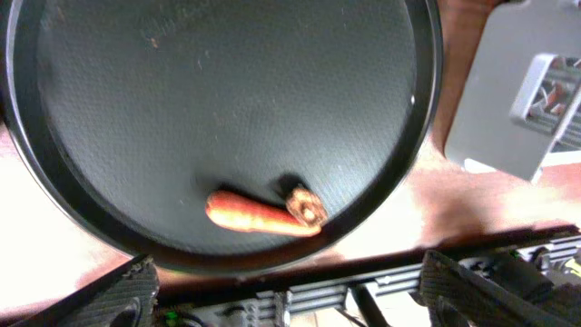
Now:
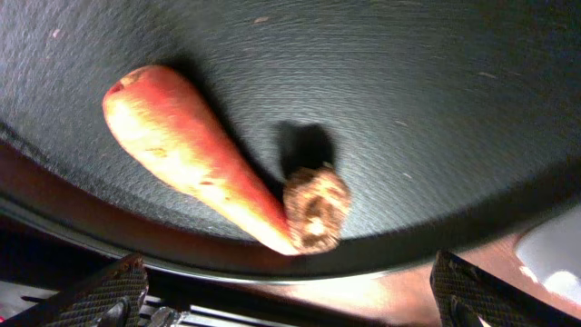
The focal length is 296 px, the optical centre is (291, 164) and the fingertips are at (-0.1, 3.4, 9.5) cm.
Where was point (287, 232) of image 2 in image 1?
[300, 223]
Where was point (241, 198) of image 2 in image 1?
[270, 219]
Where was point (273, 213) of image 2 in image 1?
[288, 218]
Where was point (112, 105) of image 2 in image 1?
[210, 214]
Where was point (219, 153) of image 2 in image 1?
[250, 207]
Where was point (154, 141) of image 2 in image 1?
[227, 217]
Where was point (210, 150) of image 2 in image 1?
[246, 208]
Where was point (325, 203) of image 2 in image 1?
[305, 201]
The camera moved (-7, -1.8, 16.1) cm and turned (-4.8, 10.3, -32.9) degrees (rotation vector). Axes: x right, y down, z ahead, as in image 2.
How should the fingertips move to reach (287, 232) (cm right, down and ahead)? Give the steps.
Same point in image 1: (300, 223)
Lens distortion: small
Without the rotation = (300, 223) rotated by (4.8, -10.3, 32.9) degrees = (223, 180)
Disparity in x = 223 − 287 = -64 px
Pixels from centre = 223 − 291 = -68 px
Depth = (focal length × move right − pixels from centre × move ahead) ÷ disparity = (296 × (-7) − (-68) × 16.1) ÷ (-64) = (-2072 − (-1094.8)) ÷ (-64) = -977.2 ÷ (-64) = 15.3 cm
Right of the camera = (x − centre x) × depth ÷ focal length = (287 − 291) × 15.3 ÷ 296 = -0.2 cm
Down from the camera = (y − centre y) × depth ÷ focal length = (232 − 164) × 15.3 ÷ 296 = 3.5 cm
Offset = (right, down, depth) − fingertips = (-0.2, 3.5, 15.3) − (-0.1, 3.4, 9.5) = (-0.1, 0.1, 5.8) cm
Between the fingers? no
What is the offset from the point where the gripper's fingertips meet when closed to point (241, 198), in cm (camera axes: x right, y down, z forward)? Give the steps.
Same point in image 1: (270, 219)
Lens distortion: small
Without the rotation = (270, 219) rotated by (4.8, -10.3, 32.9) degrees = (198, 161)
Disparity in x = 198 − 241 = -43 px
Pixels from centre = 198 − 291 = -93 px
Depth = (focal length × move right − pixels from centre × move ahead) ÷ disparity = (296 × (-7) − (-93) × 16.1) ÷ (-43) = (-2072 − (-1497.3)) ÷ (-43) = -574.7 ÷ (-43) = 13.4 cm
Right of the camera = (x − centre x) × depth ÷ focal length = (241 − 291) × 13.4 ÷ 296 = -2.3 cm
Down from the camera = (y − centre y) × depth ÷ focal length = (198 − 164) × 13.4 ÷ 296 = 1.5 cm
Offset = (right, down, depth) − fingertips = (-2.3, 1.5, 13.4) − (-0.1, 3.4, 9.5) = (-2.2, -1.9, 3.9) cm
Between the fingers? no
